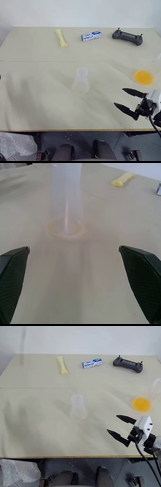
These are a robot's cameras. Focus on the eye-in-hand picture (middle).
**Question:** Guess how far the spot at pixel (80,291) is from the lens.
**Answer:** 18.4 centimeters

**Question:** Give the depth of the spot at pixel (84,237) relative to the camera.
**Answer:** 27.2 centimeters

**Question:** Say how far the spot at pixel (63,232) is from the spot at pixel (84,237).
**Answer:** 4.3 centimeters

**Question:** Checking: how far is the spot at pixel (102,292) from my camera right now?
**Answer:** 18.5 centimeters

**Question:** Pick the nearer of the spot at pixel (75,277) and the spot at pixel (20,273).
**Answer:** The spot at pixel (20,273)

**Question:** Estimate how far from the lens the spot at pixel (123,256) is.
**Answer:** 10.1 centimeters

